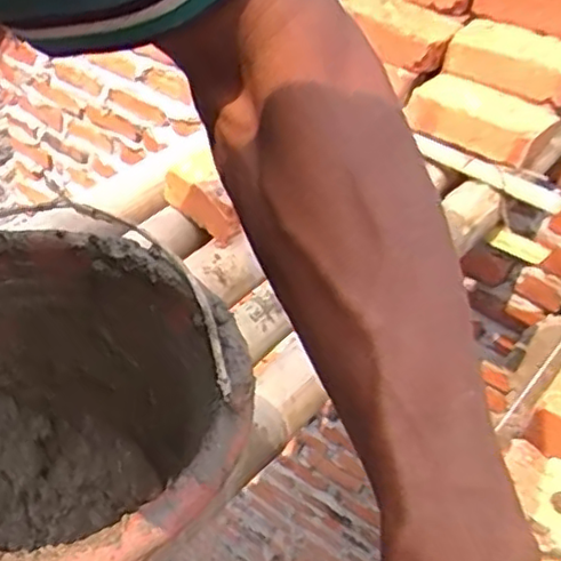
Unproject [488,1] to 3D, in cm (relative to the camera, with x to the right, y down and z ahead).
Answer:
(25.4, -34.0, 102.4)

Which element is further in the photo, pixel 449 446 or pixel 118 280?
pixel 118 280

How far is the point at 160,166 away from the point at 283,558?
1162mm

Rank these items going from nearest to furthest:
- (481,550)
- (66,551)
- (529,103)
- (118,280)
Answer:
(481,550)
(66,551)
(118,280)
(529,103)

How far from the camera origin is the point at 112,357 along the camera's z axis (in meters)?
0.463

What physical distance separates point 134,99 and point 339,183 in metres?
1.337

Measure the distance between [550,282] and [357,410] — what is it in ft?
3.262

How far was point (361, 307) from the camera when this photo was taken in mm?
264

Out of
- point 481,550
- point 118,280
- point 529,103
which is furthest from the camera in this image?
point 529,103

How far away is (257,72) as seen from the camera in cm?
28.9

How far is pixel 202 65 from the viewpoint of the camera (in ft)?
1.015

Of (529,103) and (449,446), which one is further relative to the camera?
(529,103)

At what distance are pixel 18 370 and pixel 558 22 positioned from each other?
82.8 cm

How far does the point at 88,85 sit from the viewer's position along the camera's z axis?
1584 millimetres

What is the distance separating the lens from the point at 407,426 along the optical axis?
0.254 meters

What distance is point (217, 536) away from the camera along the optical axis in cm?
209.0

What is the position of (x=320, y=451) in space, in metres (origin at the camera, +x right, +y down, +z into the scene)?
(0.097, 0.426, 1.665)

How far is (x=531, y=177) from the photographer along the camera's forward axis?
2.935ft

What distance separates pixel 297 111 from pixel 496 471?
0.502 feet

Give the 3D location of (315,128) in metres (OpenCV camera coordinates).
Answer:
(0.011, -0.054, 0.278)

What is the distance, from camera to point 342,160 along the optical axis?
27.7 centimetres

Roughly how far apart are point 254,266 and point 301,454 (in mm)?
1115
